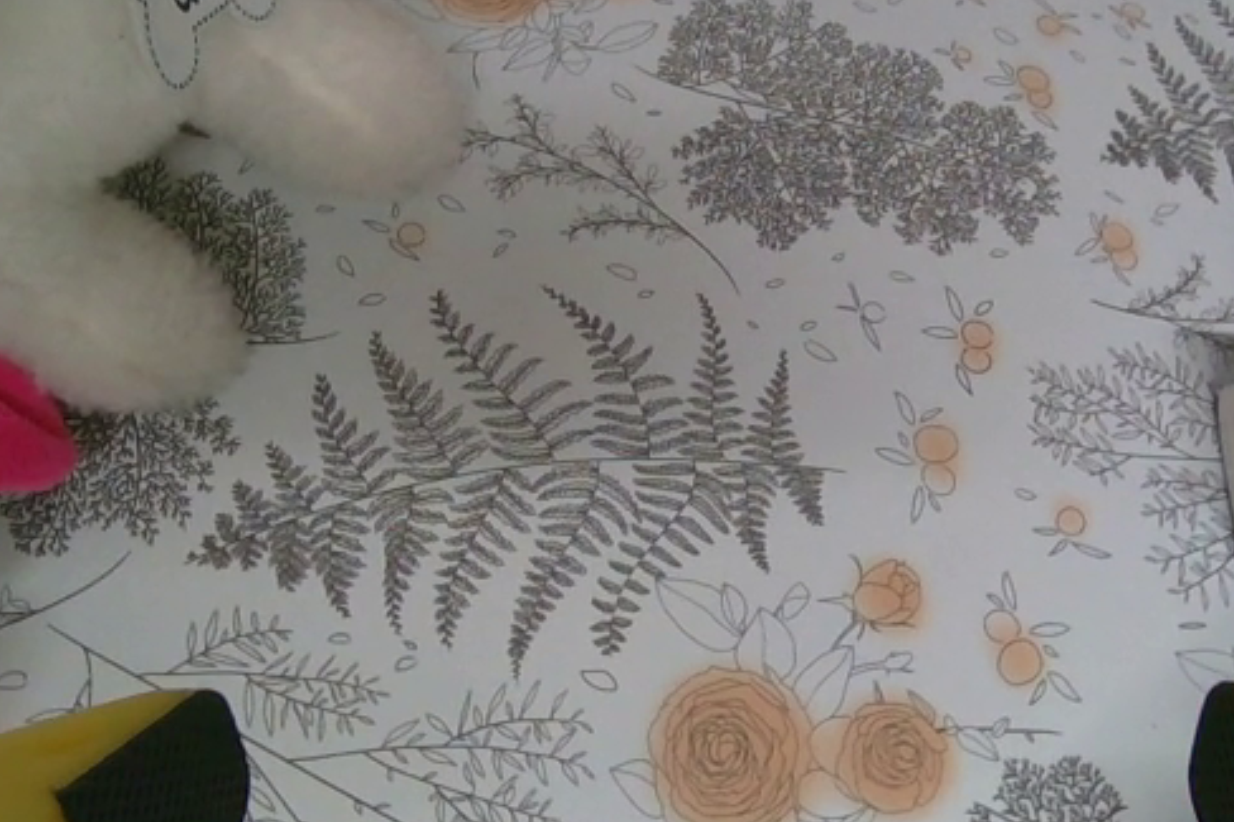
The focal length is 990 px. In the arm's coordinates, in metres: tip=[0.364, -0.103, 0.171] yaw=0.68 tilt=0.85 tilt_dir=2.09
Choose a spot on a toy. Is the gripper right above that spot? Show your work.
Toy: at (56, 92)
Going straight down, the gripper lands at: (604, 754)
Error right in the picture ≈ -0.110 m
Error up in the picture ≈ 0.112 m
Picture right, in the arm's axes = (cos(yaw), sin(yaw)) = (cos(0.68), sin(0.68)) = (0.778, 0.629)
Picture up, in the arm's axes = (-sin(yaw), cos(yaw)) = (-0.629, 0.778)
Move = error right * picture right + error up * picture up = -0.110 * (0.778, 0.629) + 0.112 * (-0.629, 0.778) = (-0.156, 0.018) m
New position = tip + move = (0.364, -0.103) + (-0.156, 0.018) = (0.208, -0.085) m
Distance to move = sqrt((-0.156)^2 + 0.018^2) = 0.157 m
Lined up (within 0.02 m)? 0.157 >= 0.02, so no
